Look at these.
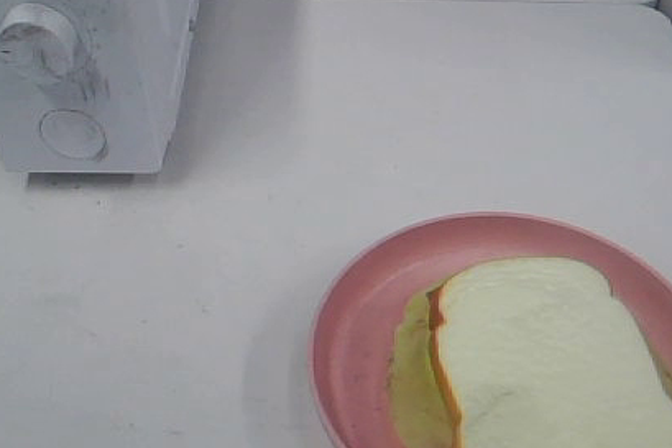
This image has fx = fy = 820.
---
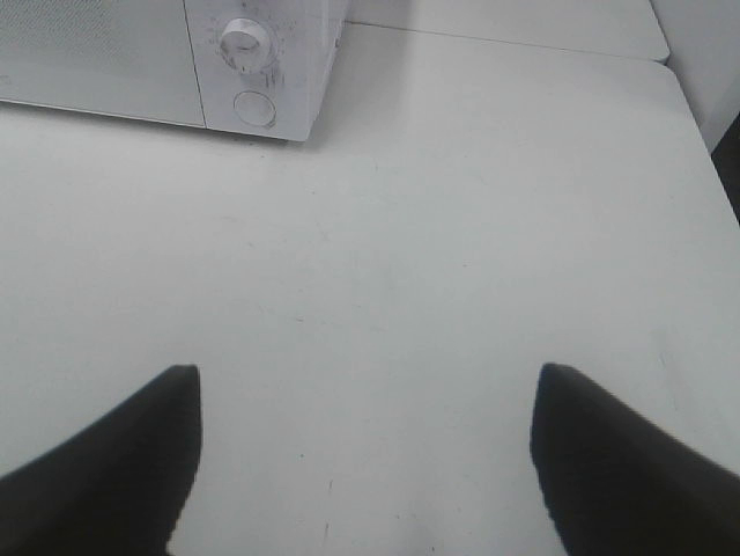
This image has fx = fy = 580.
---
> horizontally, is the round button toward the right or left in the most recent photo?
left
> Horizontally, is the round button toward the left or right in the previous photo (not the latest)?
left
